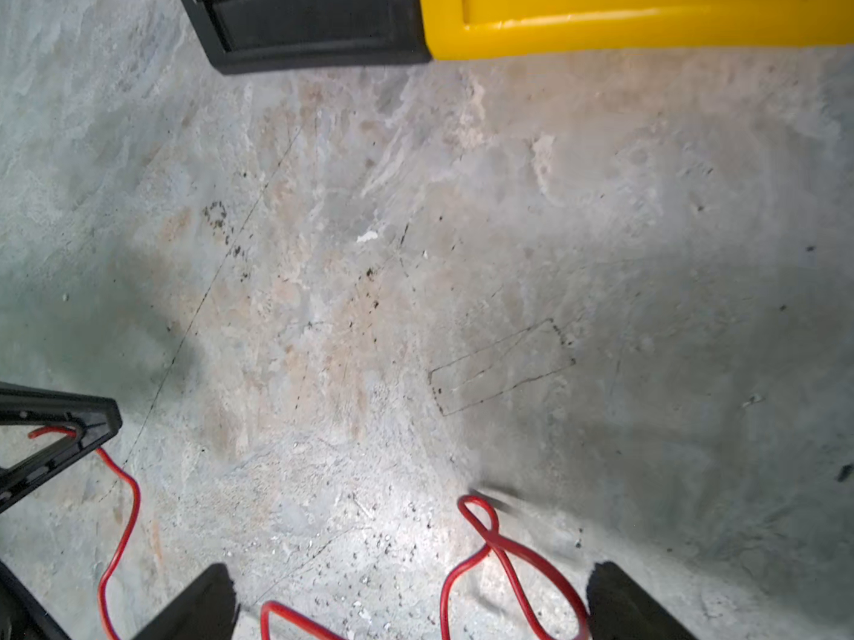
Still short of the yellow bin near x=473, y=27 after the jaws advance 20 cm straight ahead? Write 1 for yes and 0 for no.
0
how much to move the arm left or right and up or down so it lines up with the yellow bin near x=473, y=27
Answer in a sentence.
The lateral and vertical move bringing the gripper in line with the yellow bin near x=473, y=27 is 2.4 cm right and 11.7 cm up.
